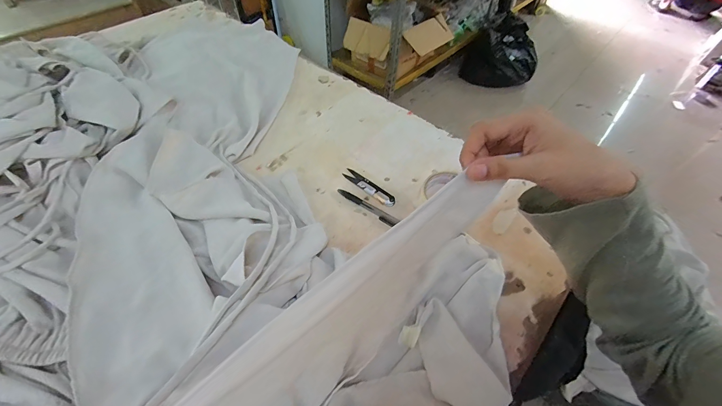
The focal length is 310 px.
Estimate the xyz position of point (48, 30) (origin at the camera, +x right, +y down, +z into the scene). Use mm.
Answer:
(-1169, -644, 1160)

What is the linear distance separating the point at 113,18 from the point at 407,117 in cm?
125.0

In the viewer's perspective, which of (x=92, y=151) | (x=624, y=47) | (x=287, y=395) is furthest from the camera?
(x=624, y=47)

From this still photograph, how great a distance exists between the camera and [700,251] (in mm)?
1323

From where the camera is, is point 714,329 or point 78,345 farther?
point 78,345

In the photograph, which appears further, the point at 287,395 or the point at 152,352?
the point at 152,352

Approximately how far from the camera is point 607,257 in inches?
11.30

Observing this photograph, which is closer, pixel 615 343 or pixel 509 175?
pixel 509 175

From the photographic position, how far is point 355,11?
1.555 meters

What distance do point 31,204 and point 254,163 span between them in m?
0.303

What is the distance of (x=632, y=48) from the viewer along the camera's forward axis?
6.711ft

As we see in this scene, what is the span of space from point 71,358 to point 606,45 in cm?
292.9

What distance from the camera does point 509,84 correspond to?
2.022 m

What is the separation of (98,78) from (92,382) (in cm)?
48.2

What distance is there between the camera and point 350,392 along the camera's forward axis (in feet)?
1.017

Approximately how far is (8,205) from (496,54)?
222.5cm

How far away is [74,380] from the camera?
1.029 ft

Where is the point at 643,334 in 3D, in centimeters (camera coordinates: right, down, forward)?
(28.1, 13.1, 30.9)

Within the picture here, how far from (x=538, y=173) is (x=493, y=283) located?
0.652ft

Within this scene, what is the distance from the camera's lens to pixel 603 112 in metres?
1.863

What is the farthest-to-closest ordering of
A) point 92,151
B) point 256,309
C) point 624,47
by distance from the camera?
point 624,47 > point 92,151 > point 256,309

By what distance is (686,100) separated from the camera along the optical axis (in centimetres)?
183.4

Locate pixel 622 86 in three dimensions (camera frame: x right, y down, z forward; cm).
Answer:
(161.1, -71.9, 191.1)
